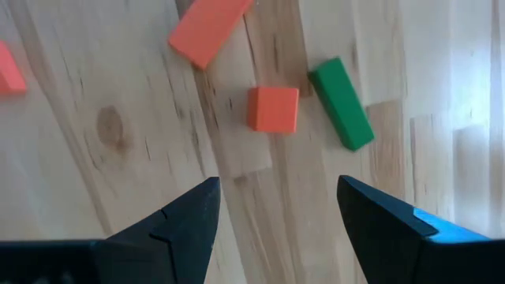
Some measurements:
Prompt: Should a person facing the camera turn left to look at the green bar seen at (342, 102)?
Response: yes

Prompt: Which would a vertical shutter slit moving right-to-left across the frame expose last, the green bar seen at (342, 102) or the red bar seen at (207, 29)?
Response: the red bar

